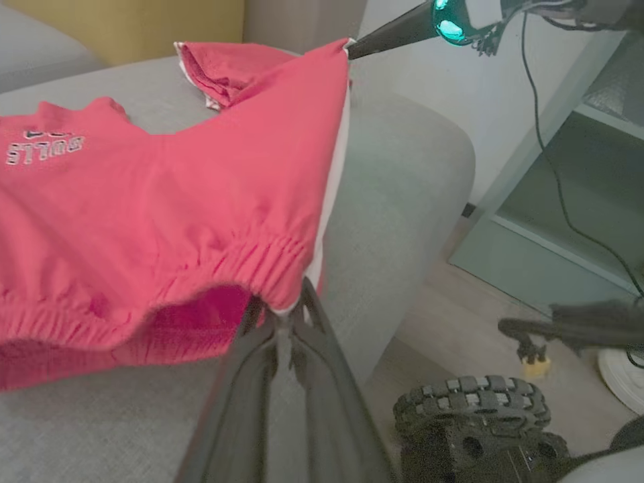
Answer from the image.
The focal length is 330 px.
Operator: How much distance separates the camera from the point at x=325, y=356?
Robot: 7.3 cm
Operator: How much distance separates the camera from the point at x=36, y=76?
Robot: 49.4 cm
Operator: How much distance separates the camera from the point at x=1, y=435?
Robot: 13.4 cm
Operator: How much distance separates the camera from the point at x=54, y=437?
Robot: 14.3 cm
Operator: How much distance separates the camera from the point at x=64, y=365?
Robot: 14.7 cm
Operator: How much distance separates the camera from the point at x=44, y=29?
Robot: 64.7 cm
